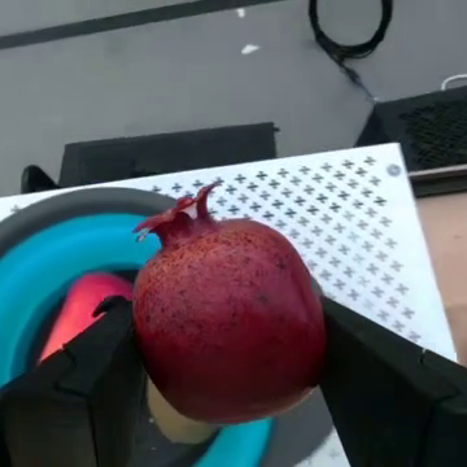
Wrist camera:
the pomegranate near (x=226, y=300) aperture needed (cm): 3.9
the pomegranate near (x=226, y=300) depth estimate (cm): 8.1
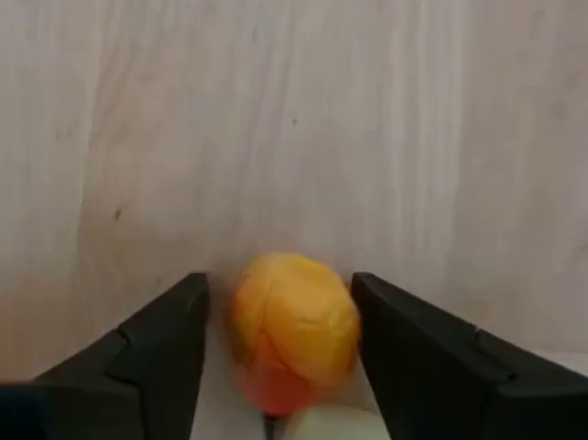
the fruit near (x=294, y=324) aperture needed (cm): 2.6
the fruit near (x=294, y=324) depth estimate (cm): 8.3
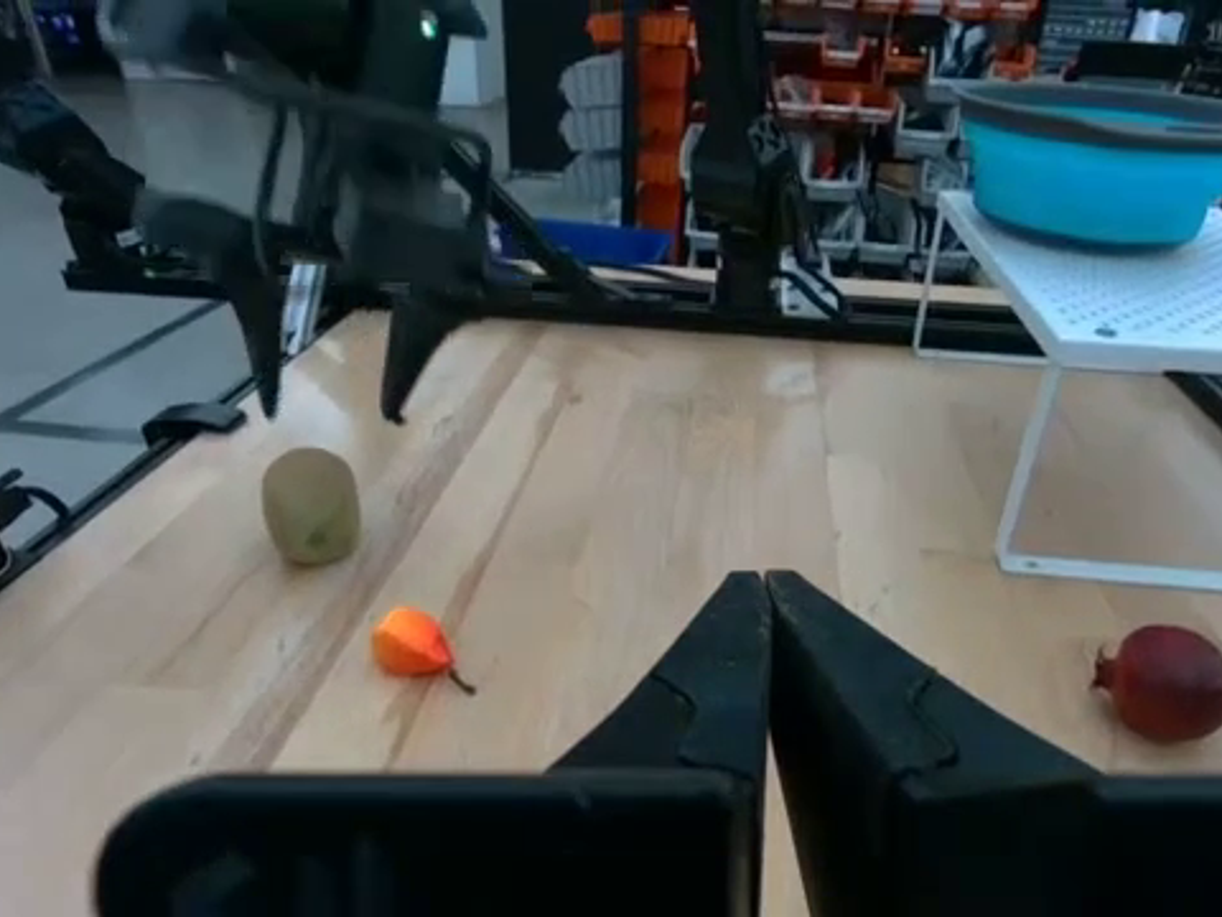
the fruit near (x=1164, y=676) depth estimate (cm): 33.4
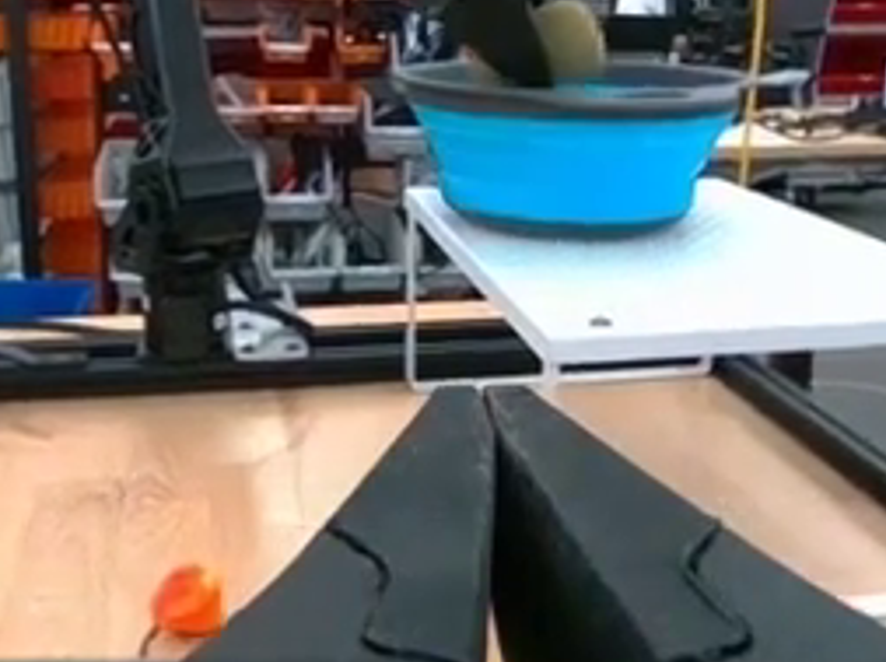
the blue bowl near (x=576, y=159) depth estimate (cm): 56.1
